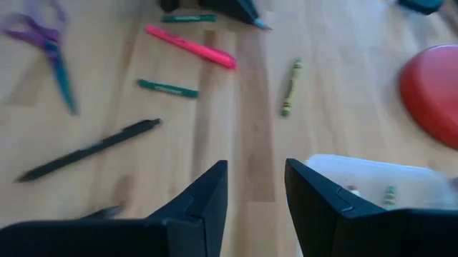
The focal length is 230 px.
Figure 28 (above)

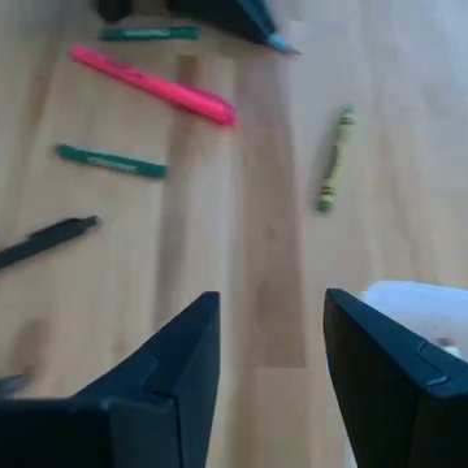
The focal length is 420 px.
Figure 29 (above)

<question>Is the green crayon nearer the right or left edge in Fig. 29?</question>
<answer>Left</answer>
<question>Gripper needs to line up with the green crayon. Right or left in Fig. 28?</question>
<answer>Left</answer>
